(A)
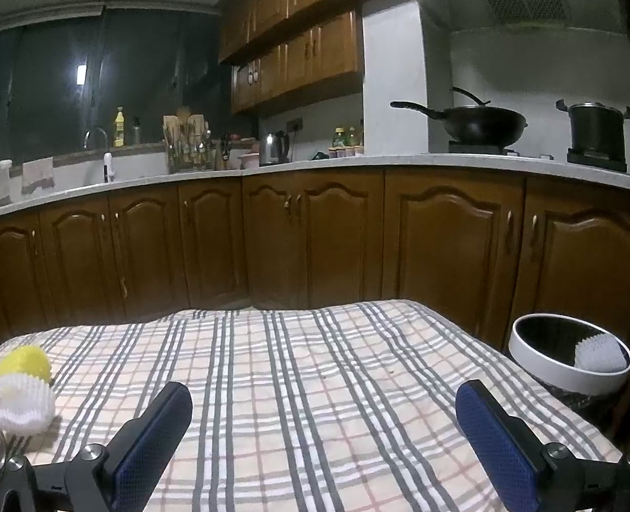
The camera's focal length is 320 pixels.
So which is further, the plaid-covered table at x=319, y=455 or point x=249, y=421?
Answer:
Point x=249, y=421 is deeper.
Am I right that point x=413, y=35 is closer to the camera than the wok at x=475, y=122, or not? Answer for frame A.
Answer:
no
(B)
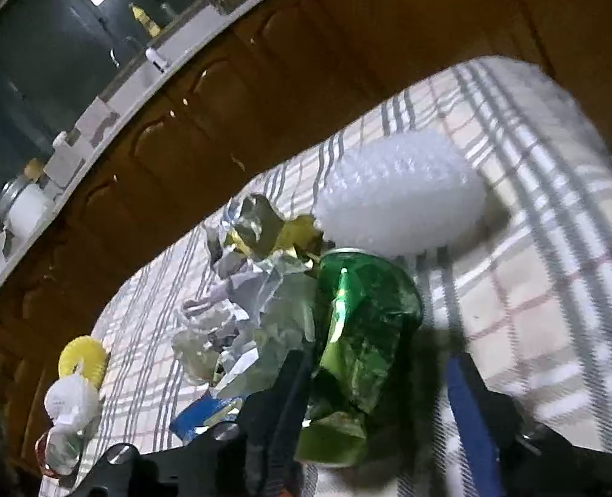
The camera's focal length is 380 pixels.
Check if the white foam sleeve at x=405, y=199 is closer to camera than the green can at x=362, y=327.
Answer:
no
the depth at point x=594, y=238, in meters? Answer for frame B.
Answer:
That's 0.12 m.
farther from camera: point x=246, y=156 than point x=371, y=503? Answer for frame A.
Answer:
yes
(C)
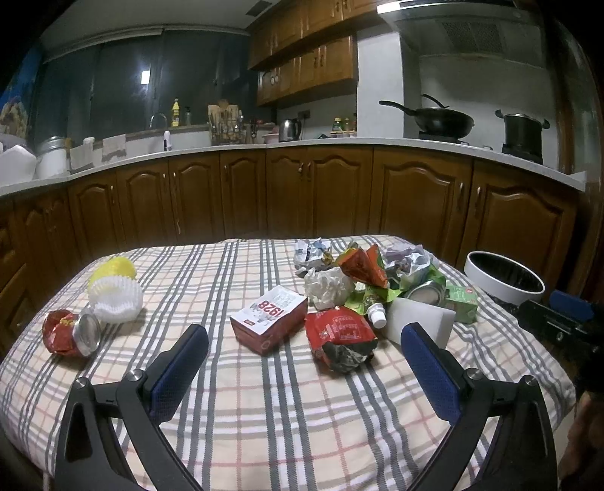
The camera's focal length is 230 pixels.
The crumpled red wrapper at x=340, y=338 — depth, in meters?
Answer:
Depth: 0.22 m.
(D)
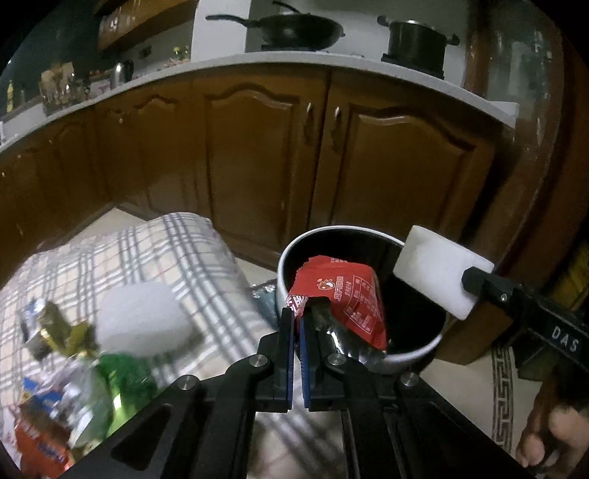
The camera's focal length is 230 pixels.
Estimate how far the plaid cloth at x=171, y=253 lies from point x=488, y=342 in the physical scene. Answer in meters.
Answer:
approx 0.97 m
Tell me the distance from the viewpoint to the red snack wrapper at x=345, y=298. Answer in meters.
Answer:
Maybe 0.12 m.
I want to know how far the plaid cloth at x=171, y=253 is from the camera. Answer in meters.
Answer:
Maybe 0.28 m.
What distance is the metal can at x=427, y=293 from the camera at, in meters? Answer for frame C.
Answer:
Approximately 0.28 m.
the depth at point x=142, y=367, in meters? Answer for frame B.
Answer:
Somewhere near 0.40 m.
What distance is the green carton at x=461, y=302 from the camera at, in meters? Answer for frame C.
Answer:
0.28 m.
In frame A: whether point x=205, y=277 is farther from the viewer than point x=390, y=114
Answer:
yes
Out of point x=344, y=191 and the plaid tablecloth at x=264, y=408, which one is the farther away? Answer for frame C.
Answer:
Point x=344, y=191 is further away.
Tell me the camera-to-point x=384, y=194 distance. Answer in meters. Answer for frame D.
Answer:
Around 0.61 m.
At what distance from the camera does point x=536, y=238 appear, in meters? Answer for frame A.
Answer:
It's about 0.71 m away.
